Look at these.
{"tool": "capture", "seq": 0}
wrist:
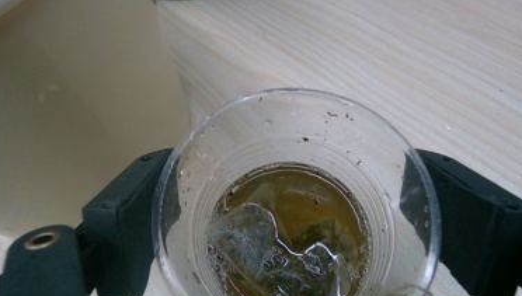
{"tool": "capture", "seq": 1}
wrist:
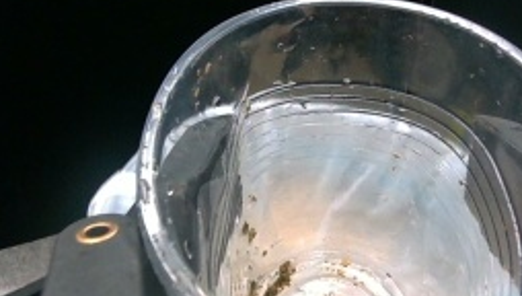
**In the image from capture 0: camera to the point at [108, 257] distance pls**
65 mm

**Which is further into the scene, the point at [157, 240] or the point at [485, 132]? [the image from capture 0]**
the point at [485, 132]

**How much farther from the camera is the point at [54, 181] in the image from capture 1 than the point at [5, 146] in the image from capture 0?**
1214 mm

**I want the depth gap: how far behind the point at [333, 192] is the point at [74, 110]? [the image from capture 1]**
1088 mm

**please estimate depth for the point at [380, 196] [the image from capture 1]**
140 mm

